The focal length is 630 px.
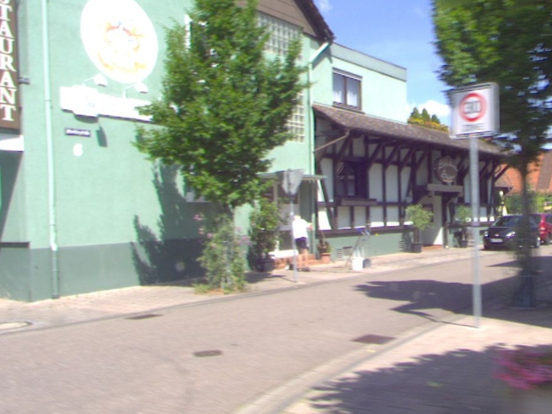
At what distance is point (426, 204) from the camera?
28705 mm

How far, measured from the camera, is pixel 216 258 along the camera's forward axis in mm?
14519

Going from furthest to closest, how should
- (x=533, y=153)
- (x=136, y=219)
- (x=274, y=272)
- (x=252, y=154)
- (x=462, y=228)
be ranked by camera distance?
(x=462, y=228) > (x=274, y=272) > (x=136, y=219) > (x=252, y=154) > (x=533, y=153)

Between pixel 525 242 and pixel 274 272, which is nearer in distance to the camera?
pixel 525 242

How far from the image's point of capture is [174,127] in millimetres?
13695

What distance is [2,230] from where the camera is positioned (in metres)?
14.5

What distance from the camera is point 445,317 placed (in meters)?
9.79

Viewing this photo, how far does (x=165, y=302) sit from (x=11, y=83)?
17.1 ft

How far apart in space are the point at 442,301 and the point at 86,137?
8621mm

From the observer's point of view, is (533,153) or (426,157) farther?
(426,157)

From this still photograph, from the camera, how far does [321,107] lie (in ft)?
69.5

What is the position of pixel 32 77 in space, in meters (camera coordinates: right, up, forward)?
(-4.93, 2.57, 14.00)

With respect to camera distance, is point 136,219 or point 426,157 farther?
point 426,157

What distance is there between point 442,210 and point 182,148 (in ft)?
56.9

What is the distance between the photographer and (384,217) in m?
24.4

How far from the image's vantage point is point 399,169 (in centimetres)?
2531

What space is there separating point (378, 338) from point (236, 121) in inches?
260

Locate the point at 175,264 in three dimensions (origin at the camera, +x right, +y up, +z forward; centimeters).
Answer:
(-249, -141, 1654)

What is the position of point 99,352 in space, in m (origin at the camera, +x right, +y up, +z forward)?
(-2.13, -1.74, 8.13)

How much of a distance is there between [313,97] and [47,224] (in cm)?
990

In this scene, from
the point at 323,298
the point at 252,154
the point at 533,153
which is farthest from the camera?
the point at 252,154

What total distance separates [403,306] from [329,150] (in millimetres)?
11482

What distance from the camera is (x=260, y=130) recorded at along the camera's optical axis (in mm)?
13977
